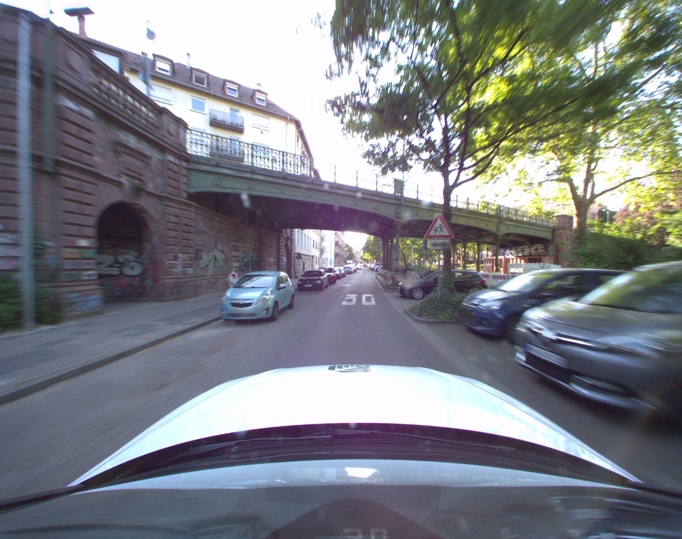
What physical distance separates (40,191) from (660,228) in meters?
22.7

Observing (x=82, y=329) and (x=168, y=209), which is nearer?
(x=82, y=329)

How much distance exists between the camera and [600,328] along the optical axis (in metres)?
2.66

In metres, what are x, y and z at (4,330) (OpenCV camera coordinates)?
(-7.53, 1.37, 5.63)

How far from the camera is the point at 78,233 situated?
7.14 m

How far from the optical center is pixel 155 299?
10198 millimetres

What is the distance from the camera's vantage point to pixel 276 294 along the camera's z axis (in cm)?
819

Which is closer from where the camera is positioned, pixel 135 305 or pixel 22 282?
pixel 22 282

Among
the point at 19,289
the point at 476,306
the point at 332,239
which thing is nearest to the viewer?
the point at 476,306

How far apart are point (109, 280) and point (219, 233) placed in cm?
528

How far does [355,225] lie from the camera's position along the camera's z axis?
24.4 metres

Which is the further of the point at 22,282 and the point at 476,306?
the point at 22,282

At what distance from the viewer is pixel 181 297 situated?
1092 centimetres

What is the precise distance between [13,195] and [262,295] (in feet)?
20.7

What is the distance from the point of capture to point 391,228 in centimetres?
2199

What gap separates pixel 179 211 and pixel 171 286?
3.15 meters

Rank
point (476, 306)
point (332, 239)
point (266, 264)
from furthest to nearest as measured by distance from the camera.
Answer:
point (332, 239) → point (266, 264) → point (476, 306)

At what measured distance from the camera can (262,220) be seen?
64.9ft

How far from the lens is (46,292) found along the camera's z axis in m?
6.50

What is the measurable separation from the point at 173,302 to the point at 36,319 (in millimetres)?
4526

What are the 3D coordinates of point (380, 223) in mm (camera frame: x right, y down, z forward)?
(2895, -3677, 21567)

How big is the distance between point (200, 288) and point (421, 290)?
35.2ft

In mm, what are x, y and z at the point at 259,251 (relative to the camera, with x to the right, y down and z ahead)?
(-6558, -1231, 19392)
